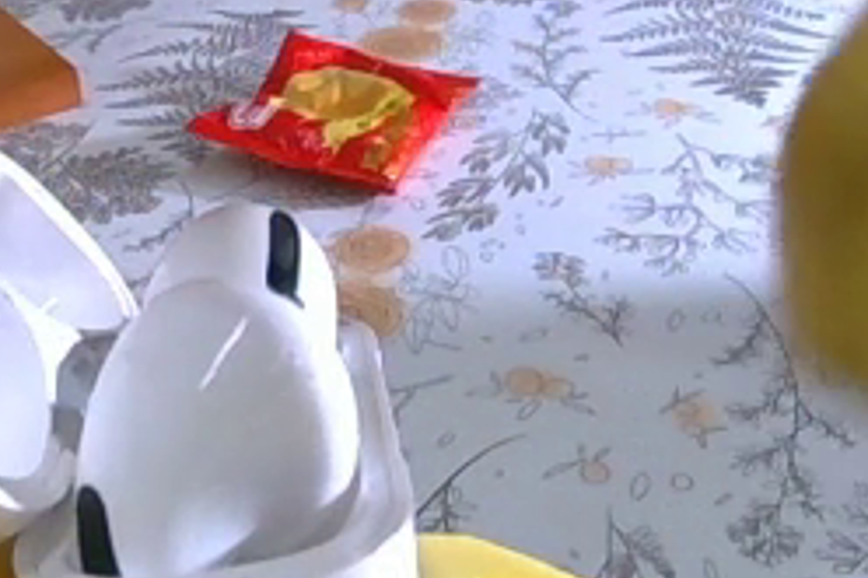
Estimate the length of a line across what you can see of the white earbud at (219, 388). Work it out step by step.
Physical size ≈ 1.4 cm
Endpoints: (89, 405), (350, 372)
Size in the image = √((350 - 89)² + (405 - 372)²) = 263 px
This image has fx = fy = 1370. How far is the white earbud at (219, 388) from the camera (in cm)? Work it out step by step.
Distance = focal length × physical size / size in the image = 1370 × 1.4 / 263 = 7.3 cm
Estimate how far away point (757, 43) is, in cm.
60.8
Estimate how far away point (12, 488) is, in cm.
6.8
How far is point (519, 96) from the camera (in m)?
0.58
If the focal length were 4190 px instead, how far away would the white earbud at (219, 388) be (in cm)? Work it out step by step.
Distance = focal length × physical size / size in the image = 4190 × 1.4 / 263 = 22.3 cm
